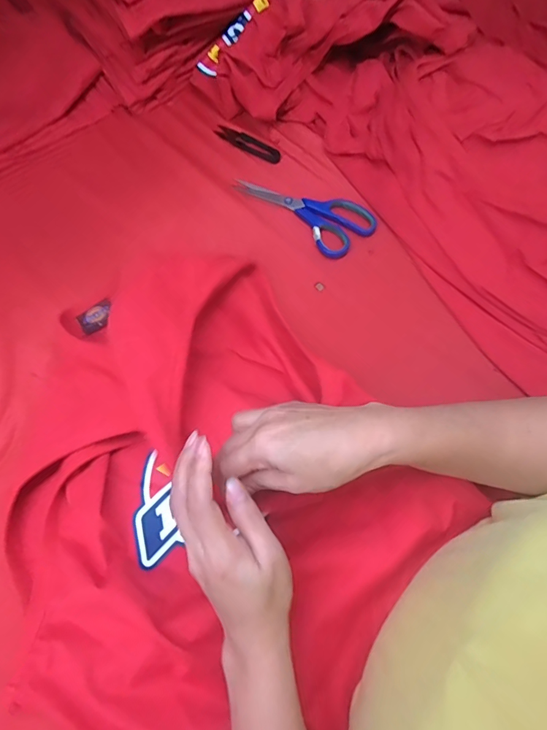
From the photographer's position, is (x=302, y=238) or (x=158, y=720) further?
(x=302, y=238)

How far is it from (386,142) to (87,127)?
38.5 cm

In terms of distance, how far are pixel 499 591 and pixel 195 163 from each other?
0.551 metres

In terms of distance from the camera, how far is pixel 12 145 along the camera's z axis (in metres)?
0.512

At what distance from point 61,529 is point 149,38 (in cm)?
54.2

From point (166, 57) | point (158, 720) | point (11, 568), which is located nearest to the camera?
point (158, 720)

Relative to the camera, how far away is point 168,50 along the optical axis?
512 mm

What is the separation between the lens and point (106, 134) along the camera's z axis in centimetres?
54.2

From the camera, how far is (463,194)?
481 millimetres

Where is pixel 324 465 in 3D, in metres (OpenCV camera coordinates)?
(0.035, 0.069, 0.284)

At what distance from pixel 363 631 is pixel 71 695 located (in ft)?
0.791

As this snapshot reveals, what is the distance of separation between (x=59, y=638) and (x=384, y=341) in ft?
1.346

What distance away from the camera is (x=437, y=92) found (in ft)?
1.636

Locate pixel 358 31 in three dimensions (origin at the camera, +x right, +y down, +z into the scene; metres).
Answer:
(0.103, -0.402, 0.499)

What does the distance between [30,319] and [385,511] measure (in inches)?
16.39

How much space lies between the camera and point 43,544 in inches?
14.56

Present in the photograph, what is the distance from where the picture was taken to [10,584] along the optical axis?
35.7 cm

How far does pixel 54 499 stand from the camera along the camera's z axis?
38.0cm

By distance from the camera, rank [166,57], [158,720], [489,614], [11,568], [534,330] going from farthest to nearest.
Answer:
1. [166,57]
2. [534,330]
3. [11,568]
4. [158,720]
5. [489,614]

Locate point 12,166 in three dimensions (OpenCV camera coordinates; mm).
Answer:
(-321, -244, 509)

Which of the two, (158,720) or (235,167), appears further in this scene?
(235,167)

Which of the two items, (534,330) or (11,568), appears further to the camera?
(534,330)

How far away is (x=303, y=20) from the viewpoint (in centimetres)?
49.2
